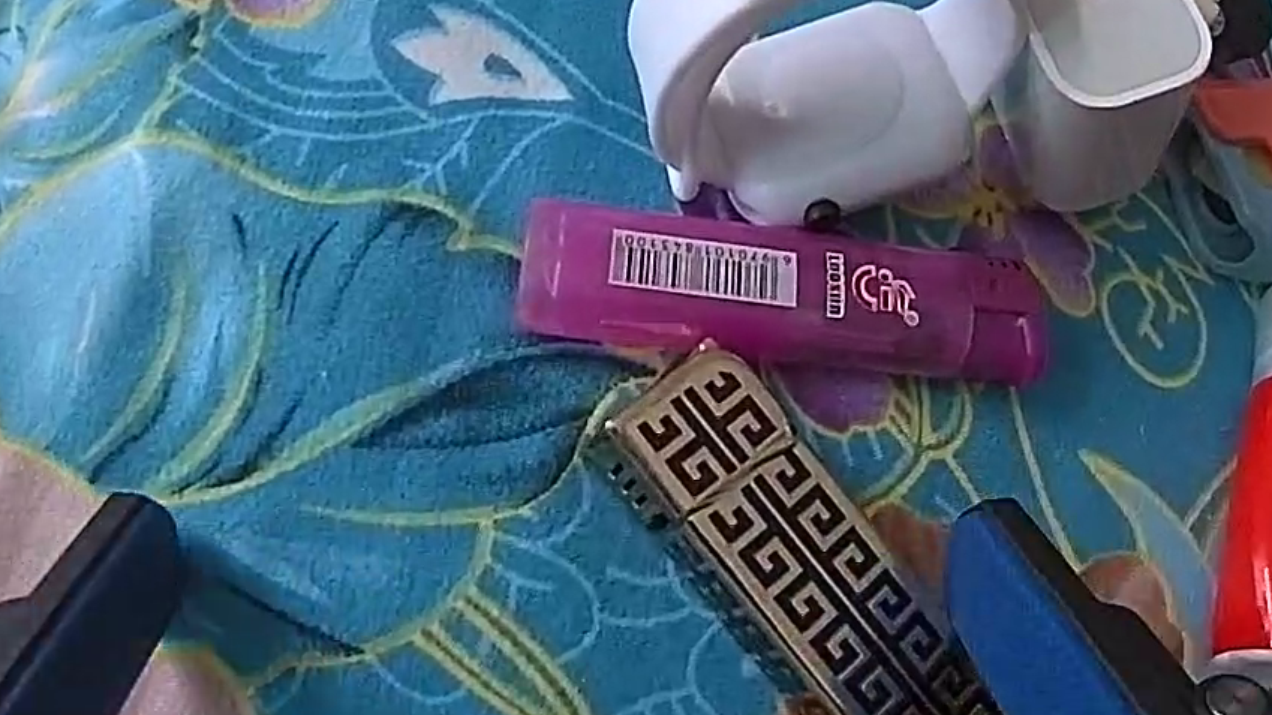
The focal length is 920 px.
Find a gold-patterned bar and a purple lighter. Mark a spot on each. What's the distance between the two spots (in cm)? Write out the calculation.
Gold-patterned bar: at (782, 552), depth: about 10.5 cm
Purple lighter: at (650, 282), depth: about 12.3 cm
Gap in the image plane: about 3.5 cm
Depth gap = 12.3 - 10.5 = 1.8 cm
Straight-line distance = sqrt(gap in the image plane^2 + depth gap^2) = sqrt(3.5^2 + 1.8^2) = 3.9 cm
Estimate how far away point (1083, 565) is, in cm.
11.9
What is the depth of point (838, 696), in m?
0.099
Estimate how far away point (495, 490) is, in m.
0.119
